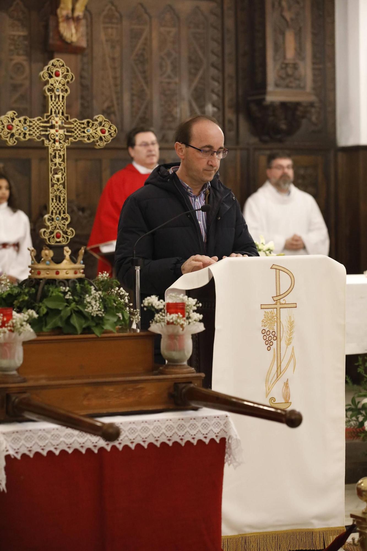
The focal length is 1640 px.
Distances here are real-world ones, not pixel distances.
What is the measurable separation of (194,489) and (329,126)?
12.8 meters

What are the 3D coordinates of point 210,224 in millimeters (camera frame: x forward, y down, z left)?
(7883, -247, -130)

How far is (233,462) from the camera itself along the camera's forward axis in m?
5.67

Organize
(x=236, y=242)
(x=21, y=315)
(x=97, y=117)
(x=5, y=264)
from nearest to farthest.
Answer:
(x=21, y=315), (x=97, y=117), (x=236, y=242), (x=5, y=264)

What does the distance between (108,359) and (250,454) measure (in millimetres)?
1610

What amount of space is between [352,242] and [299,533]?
10667 mm

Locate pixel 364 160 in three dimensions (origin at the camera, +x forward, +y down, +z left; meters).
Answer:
(17.41, -1.22, -1.92)

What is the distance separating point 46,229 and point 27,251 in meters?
9.22

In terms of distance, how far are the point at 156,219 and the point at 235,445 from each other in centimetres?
248

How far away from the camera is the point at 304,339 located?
7.34 metres

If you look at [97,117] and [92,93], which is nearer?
[97,117]

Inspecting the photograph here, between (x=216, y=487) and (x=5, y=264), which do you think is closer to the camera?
(x=216, y=487)

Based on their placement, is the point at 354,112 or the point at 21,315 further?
the point at 354,112

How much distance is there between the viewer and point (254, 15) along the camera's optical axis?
56.0 feet

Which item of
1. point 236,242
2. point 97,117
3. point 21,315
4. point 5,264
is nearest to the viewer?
point 21,315

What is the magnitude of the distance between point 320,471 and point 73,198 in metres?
9.55

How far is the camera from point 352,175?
17.7 meters

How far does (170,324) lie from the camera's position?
5.60 m

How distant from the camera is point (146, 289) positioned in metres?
7.77

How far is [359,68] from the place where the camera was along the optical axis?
1718cm

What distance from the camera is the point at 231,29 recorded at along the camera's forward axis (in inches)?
683

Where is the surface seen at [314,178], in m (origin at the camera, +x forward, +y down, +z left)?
(17.91, -1.06, -1.43)

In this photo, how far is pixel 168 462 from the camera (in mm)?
5439
